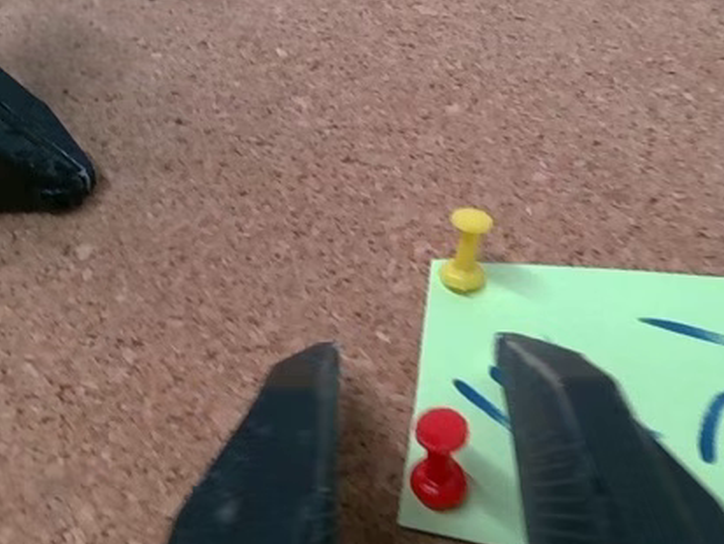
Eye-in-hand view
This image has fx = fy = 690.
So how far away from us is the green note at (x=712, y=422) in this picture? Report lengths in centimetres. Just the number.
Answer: 9.8
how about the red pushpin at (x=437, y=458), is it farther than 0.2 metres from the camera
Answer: no
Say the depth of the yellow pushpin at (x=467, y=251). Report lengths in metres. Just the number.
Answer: 0.116
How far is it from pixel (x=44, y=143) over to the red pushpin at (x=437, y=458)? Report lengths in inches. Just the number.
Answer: 4.2
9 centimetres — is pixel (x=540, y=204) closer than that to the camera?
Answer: no
